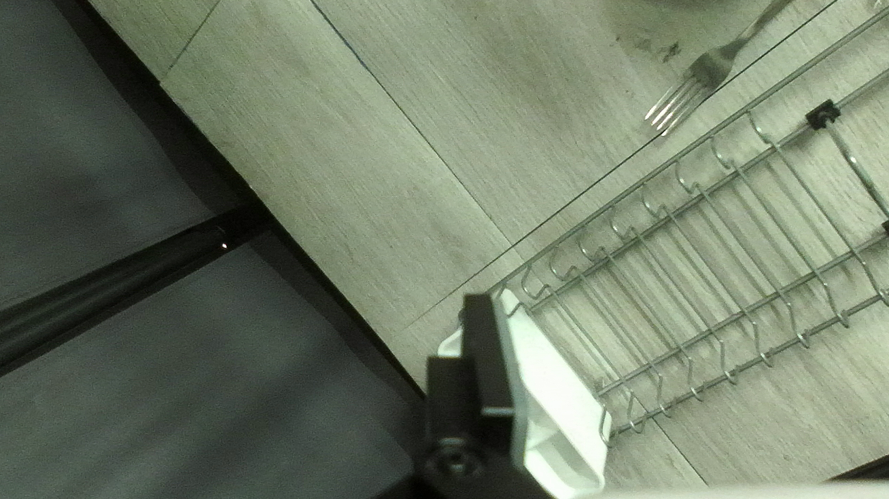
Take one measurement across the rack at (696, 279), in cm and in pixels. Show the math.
True size ≈ 16.5 cm
Edges: (730, 116), (865, 308)
Size in pixels = √((865 - 730)² + (308 - 116)²) = 235 px
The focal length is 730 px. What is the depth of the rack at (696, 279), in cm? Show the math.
Distance = focal length · true size / size in pixels = 730 · 16.5 / 235 = 51.3 cm
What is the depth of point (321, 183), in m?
0.632
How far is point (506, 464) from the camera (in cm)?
10.5
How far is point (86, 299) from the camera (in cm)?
56.2
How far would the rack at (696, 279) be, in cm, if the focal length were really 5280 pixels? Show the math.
Distance = focal length · true size / size in pixels = 5280 · 16.5 / 235 = 370.7 cm
